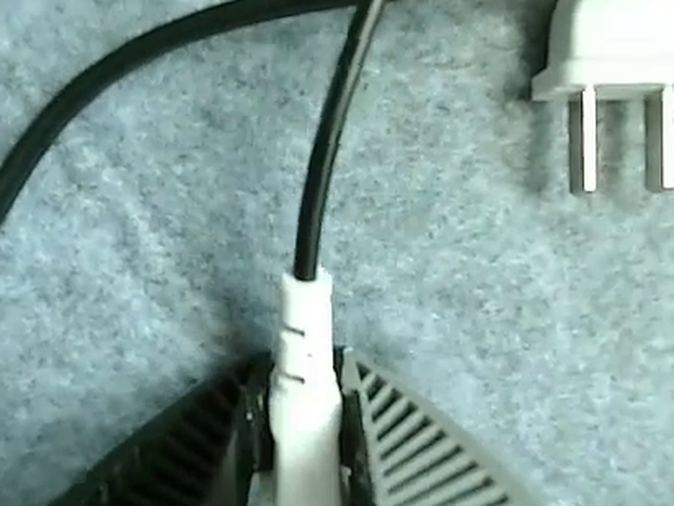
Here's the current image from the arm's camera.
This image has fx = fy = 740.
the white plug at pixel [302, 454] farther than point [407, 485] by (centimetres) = 2.1
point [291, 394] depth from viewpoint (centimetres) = 11.5
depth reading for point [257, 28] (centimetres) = 11.8
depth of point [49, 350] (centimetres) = 11.8
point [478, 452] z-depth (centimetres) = 10.1
